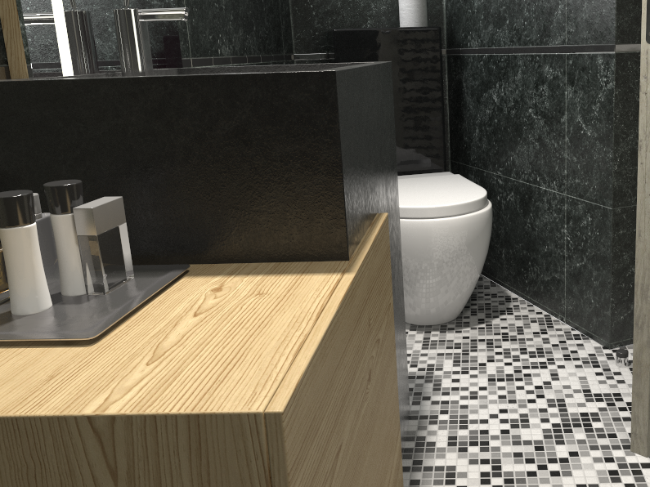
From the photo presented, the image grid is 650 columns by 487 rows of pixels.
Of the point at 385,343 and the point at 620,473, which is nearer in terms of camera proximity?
the point at 385,343

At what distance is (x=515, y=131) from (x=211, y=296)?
2.08 m

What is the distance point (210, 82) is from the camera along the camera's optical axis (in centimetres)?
122

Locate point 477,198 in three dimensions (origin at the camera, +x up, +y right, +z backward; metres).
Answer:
(0.17, 0.56, -2.59)

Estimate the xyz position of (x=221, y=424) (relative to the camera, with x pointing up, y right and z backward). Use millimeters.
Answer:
(-184, -102, -767)

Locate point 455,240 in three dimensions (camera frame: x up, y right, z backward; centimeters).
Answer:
(1, 47, -254)

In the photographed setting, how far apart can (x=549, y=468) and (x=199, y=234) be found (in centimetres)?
113

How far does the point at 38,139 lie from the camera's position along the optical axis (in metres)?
1.30

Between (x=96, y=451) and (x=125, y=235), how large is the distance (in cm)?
573

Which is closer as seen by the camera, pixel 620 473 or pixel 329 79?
pixel 329 79

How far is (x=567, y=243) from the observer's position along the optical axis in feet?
8.61

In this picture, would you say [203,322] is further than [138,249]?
No

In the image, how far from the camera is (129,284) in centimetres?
121

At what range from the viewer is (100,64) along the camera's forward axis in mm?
1626

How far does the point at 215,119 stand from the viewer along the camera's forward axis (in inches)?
48.4

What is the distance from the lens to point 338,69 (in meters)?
1.26

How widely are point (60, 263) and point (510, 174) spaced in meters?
2.19

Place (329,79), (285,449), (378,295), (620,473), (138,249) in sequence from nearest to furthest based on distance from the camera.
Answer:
(285,449), (329,79), (138,249), (378,295), (620,473)

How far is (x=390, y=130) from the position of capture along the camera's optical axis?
186cm

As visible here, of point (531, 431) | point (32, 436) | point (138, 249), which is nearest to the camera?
point (32, 436)

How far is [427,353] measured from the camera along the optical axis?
8.53 feet

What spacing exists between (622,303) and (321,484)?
185 centimetres

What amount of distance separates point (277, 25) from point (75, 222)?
2172mm
